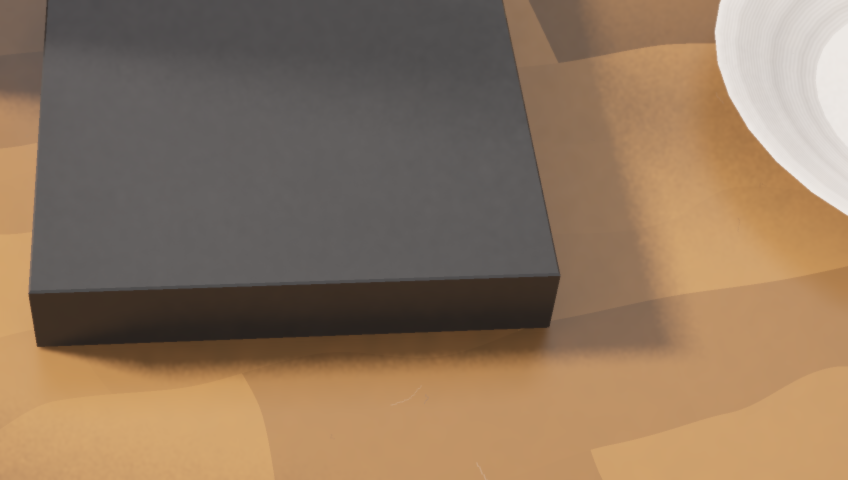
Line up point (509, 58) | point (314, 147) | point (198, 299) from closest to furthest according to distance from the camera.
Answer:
point (198, 299) → point (314, 147) → point (509, 58)

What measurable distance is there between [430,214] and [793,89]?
19.9 cm

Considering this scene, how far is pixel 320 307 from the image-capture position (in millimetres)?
616

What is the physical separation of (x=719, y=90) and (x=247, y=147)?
224 mm

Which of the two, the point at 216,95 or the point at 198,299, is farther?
the point at 216,95

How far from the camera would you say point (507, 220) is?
633 mm

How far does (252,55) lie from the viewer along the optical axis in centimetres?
68.2

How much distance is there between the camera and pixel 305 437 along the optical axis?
1.968ft

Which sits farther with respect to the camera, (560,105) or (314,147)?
(560,105)

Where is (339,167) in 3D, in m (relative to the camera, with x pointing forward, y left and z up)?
(0.644, 0.033, 0.028)

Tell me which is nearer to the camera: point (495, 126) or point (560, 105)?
point (495, 126)

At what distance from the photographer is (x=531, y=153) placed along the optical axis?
25.88 inches

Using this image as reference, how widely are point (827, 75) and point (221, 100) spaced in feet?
0.911

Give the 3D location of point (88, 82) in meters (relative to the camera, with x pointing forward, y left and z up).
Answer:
(0.664, 0.136, 0.064)

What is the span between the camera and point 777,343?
0.646 m

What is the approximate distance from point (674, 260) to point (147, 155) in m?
0.216

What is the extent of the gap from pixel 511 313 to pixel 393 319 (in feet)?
0.149

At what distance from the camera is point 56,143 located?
0.641 m

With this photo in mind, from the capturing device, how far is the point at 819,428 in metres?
0.620

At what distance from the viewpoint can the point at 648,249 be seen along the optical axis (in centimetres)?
67.3

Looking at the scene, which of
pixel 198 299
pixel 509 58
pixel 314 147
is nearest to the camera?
pixel 198 299

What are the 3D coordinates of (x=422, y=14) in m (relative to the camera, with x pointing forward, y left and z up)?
(0.707, 0.001, 0.097)

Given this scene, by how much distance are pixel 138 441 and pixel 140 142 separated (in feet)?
0.402
